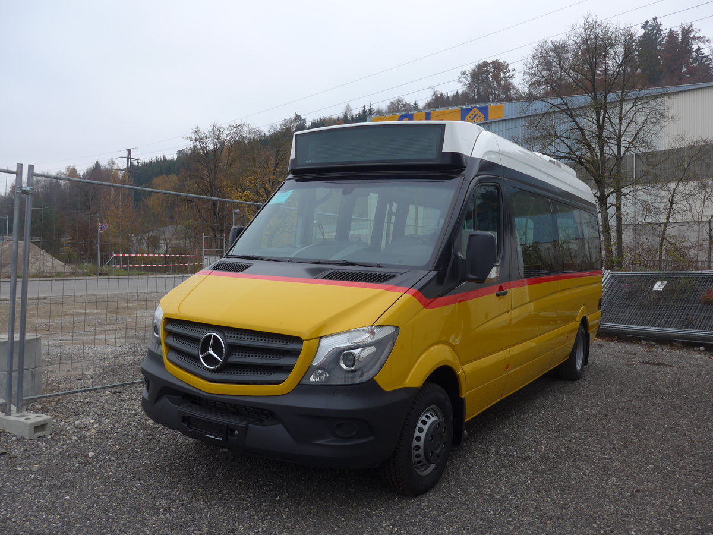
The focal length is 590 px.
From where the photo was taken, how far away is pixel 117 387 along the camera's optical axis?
670 centimetres

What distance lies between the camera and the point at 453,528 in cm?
358

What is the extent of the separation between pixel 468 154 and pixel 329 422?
7.80ft

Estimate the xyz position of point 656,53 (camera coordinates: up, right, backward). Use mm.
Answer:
(8682, 12184, -23828)

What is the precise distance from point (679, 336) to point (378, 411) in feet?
29.2

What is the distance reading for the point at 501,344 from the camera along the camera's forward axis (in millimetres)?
5004

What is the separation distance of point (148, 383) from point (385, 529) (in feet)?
6.23

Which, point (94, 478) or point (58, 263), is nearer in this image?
point (94, 478)

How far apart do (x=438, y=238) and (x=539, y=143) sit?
68.2ft

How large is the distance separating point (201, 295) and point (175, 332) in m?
0.31

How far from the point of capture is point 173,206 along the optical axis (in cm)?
659

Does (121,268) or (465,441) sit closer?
(465,441)

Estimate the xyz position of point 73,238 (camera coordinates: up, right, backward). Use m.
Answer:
(0.28, -2.76, -5.73)

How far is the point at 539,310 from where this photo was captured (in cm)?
589

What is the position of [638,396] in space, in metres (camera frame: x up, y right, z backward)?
(-1.53, 3.35, -6.96)

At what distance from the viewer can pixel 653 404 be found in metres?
6.62

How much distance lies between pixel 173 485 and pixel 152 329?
1.11 m

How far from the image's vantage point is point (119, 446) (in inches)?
190

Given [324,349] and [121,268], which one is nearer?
[324,349]

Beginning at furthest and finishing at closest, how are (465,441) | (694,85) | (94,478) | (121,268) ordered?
(694,85) → (121,268) → (465,441) → (94,478)

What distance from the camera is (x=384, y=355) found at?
3.48m

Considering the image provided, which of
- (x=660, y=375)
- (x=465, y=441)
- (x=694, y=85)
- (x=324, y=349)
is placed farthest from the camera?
(x=694, y=85)

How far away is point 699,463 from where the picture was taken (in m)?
4.80
